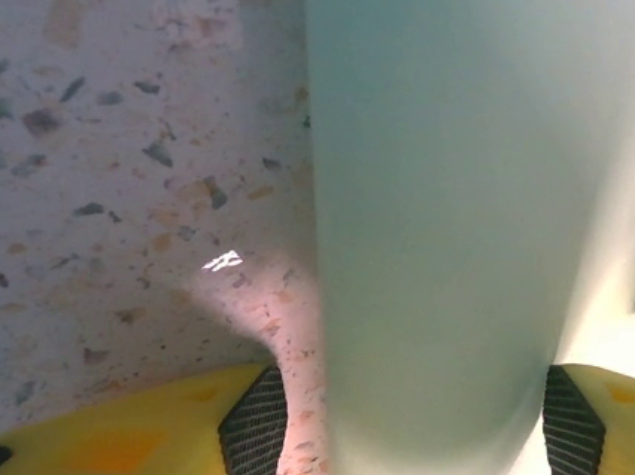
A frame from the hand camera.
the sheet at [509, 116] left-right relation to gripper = right
